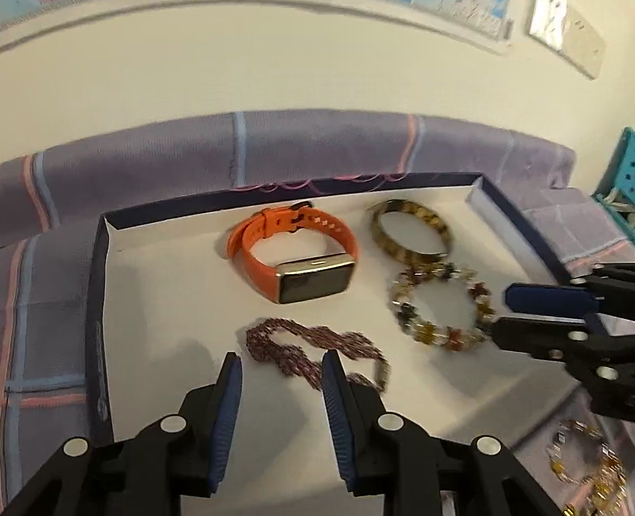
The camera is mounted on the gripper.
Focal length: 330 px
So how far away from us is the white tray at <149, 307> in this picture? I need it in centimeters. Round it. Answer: I'd say 15 centimeters.
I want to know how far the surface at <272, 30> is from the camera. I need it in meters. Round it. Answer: 0.21 meters.
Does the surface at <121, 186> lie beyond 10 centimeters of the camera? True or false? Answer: True
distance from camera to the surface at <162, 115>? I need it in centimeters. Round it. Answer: It's about 22 centimeters away.
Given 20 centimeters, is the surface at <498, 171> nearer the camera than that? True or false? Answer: False
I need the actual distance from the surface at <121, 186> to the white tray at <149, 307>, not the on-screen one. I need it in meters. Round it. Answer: About 0.12 meters apart.
